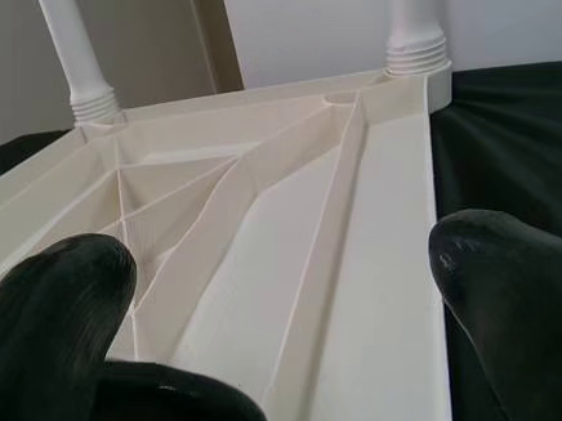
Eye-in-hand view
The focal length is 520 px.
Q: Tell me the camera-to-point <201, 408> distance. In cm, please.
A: Approximately 11.3 cm
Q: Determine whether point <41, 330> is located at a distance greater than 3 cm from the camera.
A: Yes
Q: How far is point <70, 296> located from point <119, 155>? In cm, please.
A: Approximately 47.3 cm
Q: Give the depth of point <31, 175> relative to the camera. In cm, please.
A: Approximately 43.7 cm
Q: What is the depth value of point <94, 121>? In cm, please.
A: Approximately 51.2 cm
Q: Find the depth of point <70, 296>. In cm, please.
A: Approximately 7.1 cm
